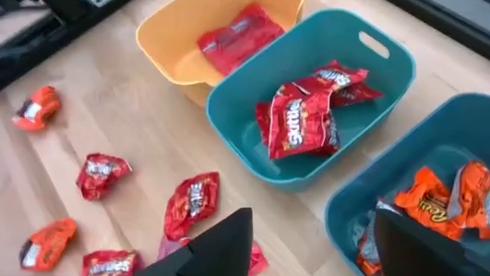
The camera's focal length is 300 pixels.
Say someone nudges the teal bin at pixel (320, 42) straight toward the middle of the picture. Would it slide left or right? left
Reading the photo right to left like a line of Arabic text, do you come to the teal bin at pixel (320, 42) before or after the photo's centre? before
